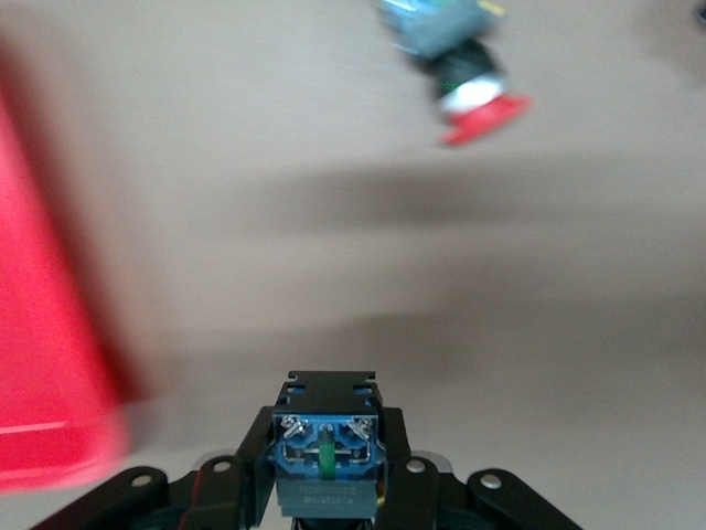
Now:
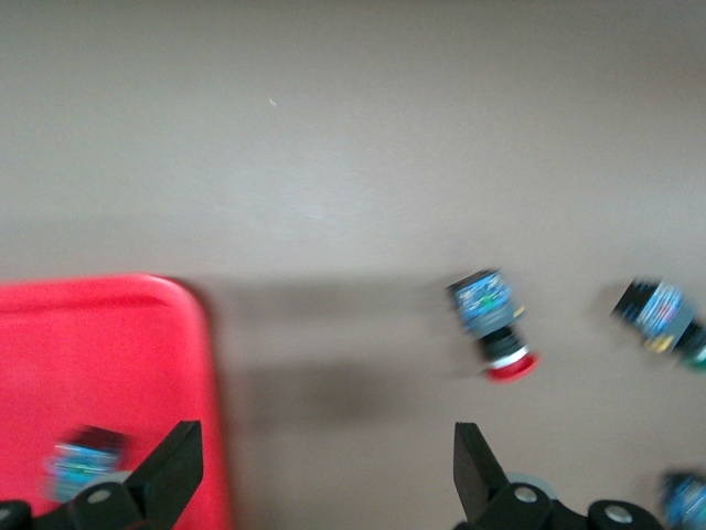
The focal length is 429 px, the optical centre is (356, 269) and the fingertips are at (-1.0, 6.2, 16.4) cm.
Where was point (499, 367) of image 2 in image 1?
[460, 111]
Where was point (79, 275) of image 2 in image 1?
out of view
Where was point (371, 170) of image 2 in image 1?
out of view
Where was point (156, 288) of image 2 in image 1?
out of view
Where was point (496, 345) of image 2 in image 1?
[457, 74]
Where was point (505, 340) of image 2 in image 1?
[472, 66]
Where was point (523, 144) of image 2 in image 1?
out of view
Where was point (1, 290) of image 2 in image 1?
out of view
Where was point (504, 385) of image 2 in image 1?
[470, 146]
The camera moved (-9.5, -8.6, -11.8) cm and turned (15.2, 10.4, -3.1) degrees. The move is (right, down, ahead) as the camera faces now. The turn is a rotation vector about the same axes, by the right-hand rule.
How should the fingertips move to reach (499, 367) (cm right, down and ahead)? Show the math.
Match in image 1: (460, 111)
Lens distortion: small
With the camera's turn undone = (460, 111) rotated by (-15.2, -10.4, 3.1) degrees = (381, 237)
Disparity in y = 237 − 367 = -130 px
Pixels from centre = 237 − 269 = -32 px
Depth = (focal length × move down − pixels from centre × move ahead) / disparity = (429 × (-8.6) − (-32) × (-11.8)) / (-130) = (-3689.4 − 377.6) / (-130) = -4067 / (-130) = 31.3 cm
Right of the camera = (x − centre x) × depth / focal length = (499 − 356) × 31.3 / 429 = 10.4 cm
Down from the camera = (y − centre y) × depth / focal length = (367 − 269) × 31.3 / 429 = 7.2 cm
Offset = (right, down, depth) − fingertips = (10.4, 7.2, 31.3) − (-1.0, 6.2, 16.4) = (11.4, 1.0, 14.9) cm
Between the fingers? no
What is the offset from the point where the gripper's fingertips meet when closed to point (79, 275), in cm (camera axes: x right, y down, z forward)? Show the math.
Match in image 1: out of view, so can't triangulate
Estimated depth ≈ 30.6 cm
Right of the camera ≈ -20.0 cm
Down from the camera ≈ 0.4 cm
Offset = (right, down, depth) − fingertips = (-20.0, 0.4, 30.6) − (-1.0, 6.2, 16.4) = (-19.0, -5.8, 14.2) cm
Between the fingers? no
